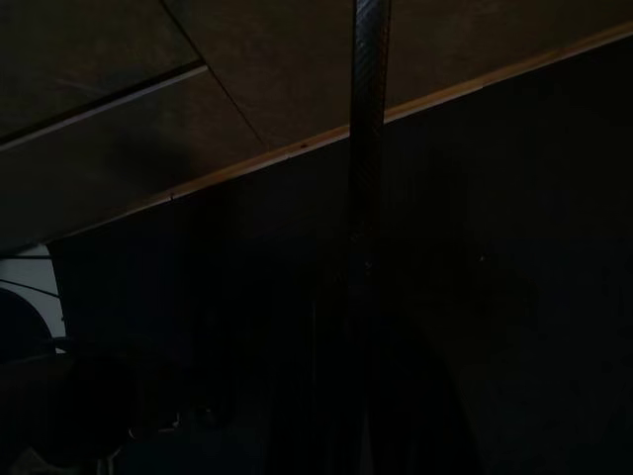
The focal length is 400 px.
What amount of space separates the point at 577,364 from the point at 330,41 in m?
0.571

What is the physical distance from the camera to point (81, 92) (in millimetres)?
364

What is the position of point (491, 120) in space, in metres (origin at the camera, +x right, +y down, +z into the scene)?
(0.292, -0.186, 0.660)

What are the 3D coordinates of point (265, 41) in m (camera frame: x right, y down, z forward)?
(-0.046, -0.179, 0.374)

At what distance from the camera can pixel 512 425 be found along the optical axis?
586 mm

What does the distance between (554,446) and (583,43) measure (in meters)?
0.610

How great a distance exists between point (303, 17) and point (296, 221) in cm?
37.8

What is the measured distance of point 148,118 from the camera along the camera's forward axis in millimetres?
435

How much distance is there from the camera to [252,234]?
704 millimetres

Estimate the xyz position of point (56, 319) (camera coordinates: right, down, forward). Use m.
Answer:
(-0.471, 0.159, 0.732)

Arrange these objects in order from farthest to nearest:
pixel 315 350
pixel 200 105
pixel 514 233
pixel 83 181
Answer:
pixel 514 233 > pixel 83 181 > pixel 200 105 > pixel 315 350

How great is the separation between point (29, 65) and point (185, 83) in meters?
0.127

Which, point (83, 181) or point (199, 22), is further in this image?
point (83, 181)

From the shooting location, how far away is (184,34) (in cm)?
33.7

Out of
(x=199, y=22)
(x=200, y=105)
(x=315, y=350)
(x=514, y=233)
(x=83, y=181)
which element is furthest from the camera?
(x=514, y=233)

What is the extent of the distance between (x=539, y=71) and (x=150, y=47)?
614 mm

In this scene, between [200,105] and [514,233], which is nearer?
[200,105]

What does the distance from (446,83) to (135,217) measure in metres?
0.577

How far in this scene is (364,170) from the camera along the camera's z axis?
0.077m

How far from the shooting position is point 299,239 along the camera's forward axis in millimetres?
692

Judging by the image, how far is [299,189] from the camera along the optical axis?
0.702m

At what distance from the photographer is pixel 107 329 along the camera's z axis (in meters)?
0.718

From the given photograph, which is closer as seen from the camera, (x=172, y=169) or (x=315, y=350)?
(x=315, y=350)
